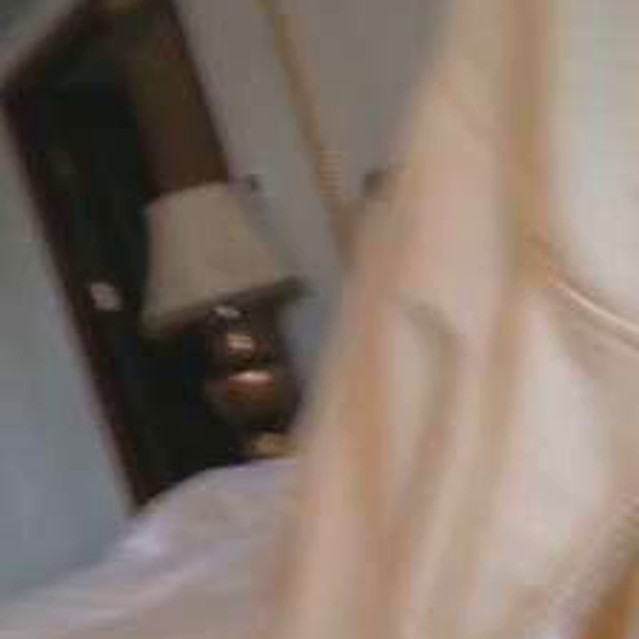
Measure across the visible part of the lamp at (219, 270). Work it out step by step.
Actual size ≈ 58.1 cm
Opposite edges: (219, 183), (219, 412)
Apparent size = 412 − 183 = 229 px
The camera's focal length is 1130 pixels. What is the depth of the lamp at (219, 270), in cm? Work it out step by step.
Distance = focal length × actual size ÷ apparent size = 1130 × 58.1 ÷ 229 = 286.7 cm
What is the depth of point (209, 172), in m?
3.20
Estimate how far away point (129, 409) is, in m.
3.98
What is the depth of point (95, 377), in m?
4.03
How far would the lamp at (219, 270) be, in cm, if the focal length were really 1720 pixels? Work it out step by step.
Distance = focal length × actual size ÷ apparent size = 1720 × 58.1 ÷ 229 = 436.4 cm
